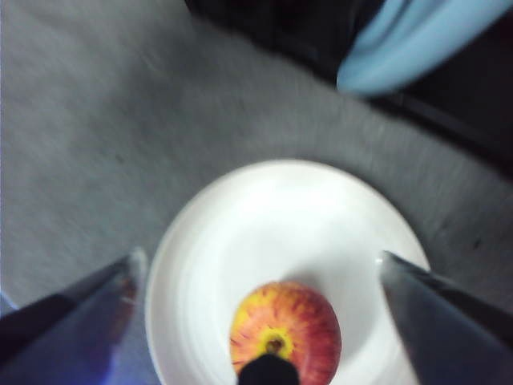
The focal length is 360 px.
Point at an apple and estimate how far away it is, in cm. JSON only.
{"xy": [285, 320], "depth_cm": 20.4}
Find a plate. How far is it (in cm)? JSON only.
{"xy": [301, 220], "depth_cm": 28.2}
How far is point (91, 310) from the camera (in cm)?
9.6
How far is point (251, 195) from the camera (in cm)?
28.4
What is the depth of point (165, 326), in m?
0.266
